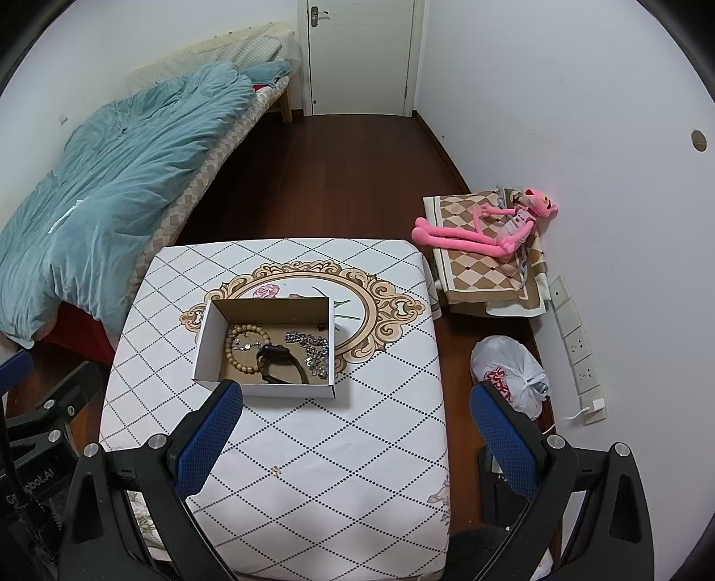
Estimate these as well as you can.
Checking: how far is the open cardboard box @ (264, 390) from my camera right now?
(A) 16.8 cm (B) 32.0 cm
B

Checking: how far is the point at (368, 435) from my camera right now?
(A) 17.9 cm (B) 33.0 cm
B

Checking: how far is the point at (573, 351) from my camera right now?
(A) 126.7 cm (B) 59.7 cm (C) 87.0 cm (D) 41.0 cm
B

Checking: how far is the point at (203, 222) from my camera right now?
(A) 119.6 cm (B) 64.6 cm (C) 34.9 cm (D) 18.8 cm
A

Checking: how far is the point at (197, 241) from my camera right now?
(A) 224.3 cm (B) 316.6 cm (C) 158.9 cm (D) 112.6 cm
D

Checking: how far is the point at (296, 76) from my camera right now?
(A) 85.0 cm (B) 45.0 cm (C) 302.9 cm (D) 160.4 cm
D

